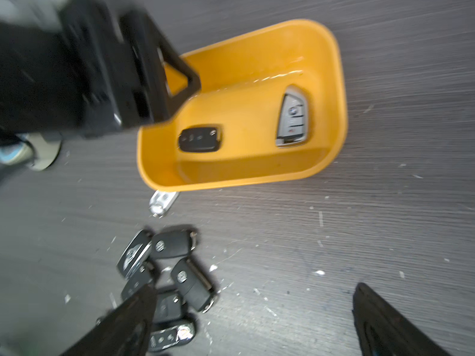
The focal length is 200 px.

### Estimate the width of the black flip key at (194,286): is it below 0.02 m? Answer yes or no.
No.

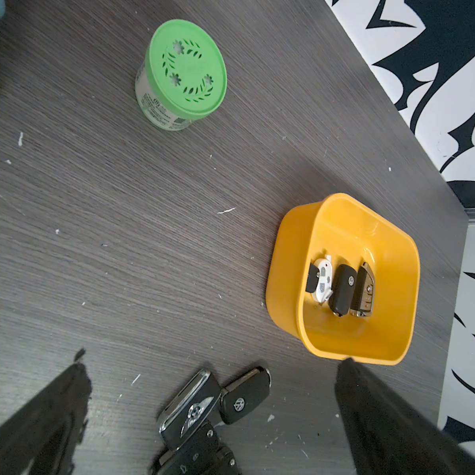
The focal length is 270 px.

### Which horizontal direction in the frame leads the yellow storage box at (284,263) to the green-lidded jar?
Left.

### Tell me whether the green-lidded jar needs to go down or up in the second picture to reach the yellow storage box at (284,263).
Down.

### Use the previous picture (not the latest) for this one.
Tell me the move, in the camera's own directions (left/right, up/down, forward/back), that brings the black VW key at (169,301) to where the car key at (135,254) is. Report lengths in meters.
Left by 0.063 m; up by 0.049 m; forward by 0.029 m.

